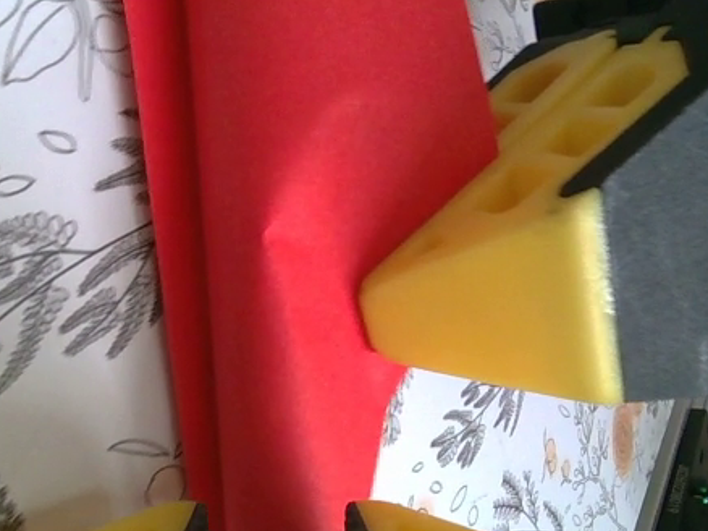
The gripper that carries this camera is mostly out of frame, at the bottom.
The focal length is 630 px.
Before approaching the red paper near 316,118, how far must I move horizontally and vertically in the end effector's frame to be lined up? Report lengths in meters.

0.006 meters right; 0.054 meters up

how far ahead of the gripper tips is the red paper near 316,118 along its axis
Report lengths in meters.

Approx. 0.030 meters

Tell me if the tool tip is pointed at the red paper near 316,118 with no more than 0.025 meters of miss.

No

